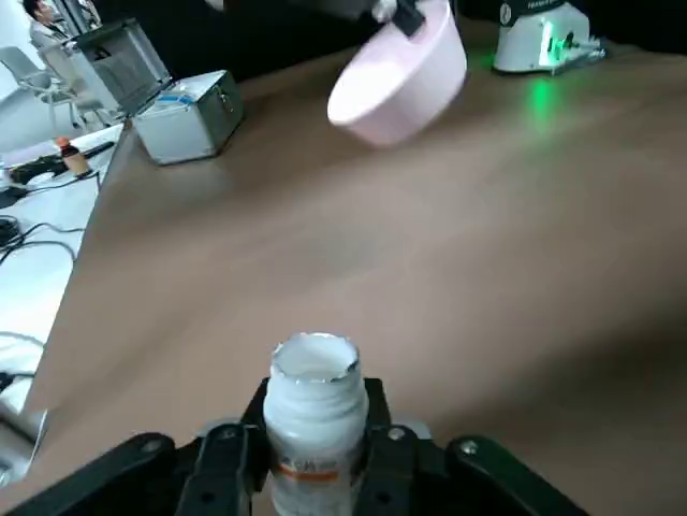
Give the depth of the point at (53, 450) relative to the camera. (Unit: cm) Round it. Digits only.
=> 41
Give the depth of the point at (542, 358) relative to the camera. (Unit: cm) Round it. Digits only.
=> 38
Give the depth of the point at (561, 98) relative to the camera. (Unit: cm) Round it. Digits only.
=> 77
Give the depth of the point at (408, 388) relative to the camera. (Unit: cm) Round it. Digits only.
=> 38
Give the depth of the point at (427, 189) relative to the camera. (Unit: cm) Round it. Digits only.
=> 63
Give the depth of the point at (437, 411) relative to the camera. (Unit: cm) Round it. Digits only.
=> 36
